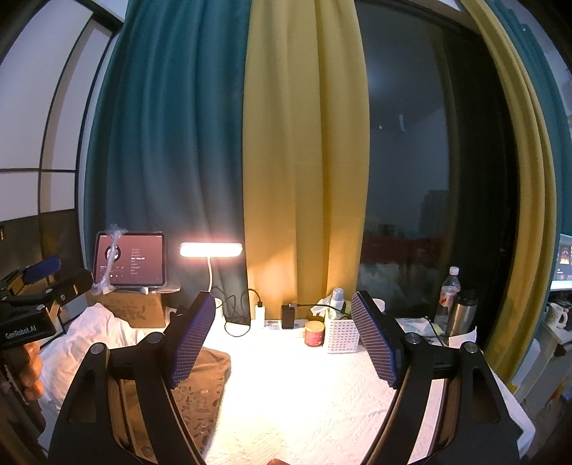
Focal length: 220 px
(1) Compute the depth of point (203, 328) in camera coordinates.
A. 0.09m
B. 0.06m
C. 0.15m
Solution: A
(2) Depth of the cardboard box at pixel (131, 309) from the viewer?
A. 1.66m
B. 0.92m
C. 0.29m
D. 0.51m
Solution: D
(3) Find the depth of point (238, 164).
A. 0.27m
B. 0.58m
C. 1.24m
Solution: B
